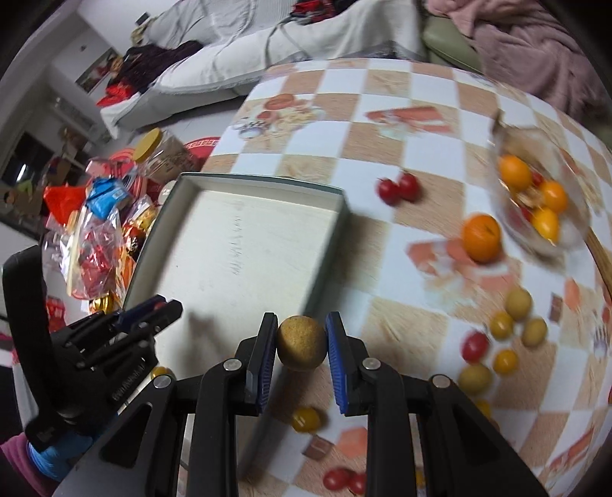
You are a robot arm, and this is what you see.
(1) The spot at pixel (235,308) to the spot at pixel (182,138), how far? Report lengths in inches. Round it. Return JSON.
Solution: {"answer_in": 68}
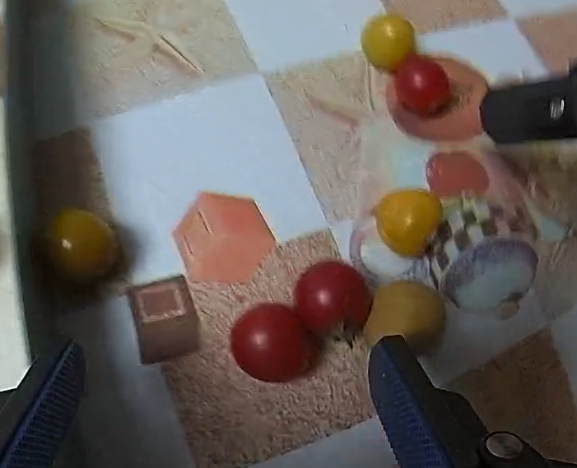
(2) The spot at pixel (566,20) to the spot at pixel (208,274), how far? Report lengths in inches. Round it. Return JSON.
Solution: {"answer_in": 9}
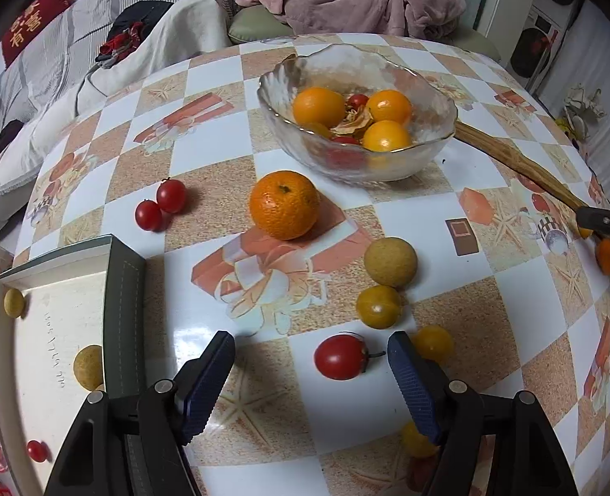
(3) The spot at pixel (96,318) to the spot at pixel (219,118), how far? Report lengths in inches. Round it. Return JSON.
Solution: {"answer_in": 7}
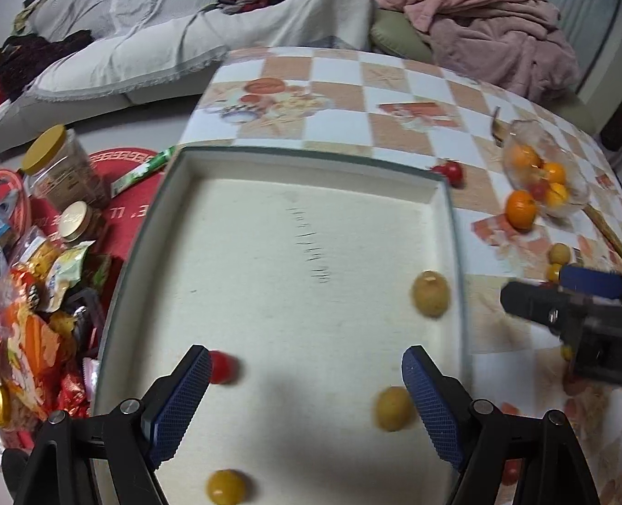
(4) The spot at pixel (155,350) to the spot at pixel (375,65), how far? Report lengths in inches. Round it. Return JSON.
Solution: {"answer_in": 17}
